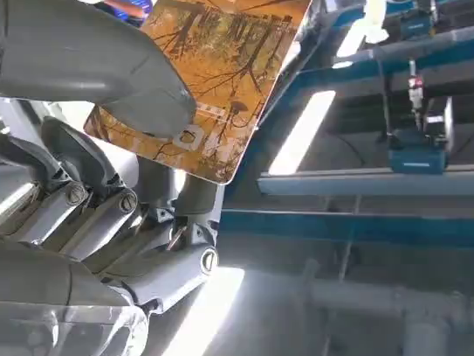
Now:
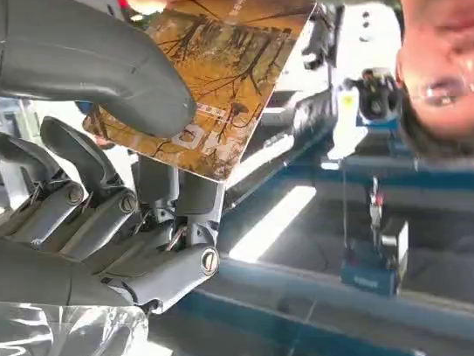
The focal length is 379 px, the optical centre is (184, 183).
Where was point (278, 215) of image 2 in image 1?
[305, 125]
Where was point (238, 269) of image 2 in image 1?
[281, 183]
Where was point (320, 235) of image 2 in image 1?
[349, 135]
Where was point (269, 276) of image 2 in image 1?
[312, 183]
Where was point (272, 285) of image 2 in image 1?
[319, 191]
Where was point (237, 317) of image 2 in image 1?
[294, 227]
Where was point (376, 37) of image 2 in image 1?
out of view
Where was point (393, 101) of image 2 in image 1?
out of view
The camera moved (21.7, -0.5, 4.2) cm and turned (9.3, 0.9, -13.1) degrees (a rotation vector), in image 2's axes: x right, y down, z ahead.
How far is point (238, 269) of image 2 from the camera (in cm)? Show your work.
In image 1: (281, 183)
Lens distortion: small
Without the rotation = (281, 183) rotated by (-9.3, -0.9, 13.1) degrees = (267, 266)
Parallax in x = 267 - 238 = 29 px
Pixels from centre = 267 - 184 = 83 px
Depth = (focal length × move right - pixels from centre × move ahead) / parallax = (379 × 21.7 - 83 × 4.2) / 29 = (8224.3 - 348.6) / 29 = 7875.7 / 29 = 271.6 cm
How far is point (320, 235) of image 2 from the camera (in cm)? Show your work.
In image 1: (349, 135)
Lens distortion: small
Without the rotation = (349, 135) rotated by (-9.3, -0.9, 13.1) degrees = (342, 234)
Parallax in x = 342 - 320 = 22 px
Pixels from centre = 342 - 184 = 158 px
Depth = (focal length × move right - pixels from centre × move ahead) / parallax = (379 × 21.7 - 158 × 4.2) / 22 = (8224.3 - 663.6) / 22 = 7560.7 / 22 = 343.7 cm
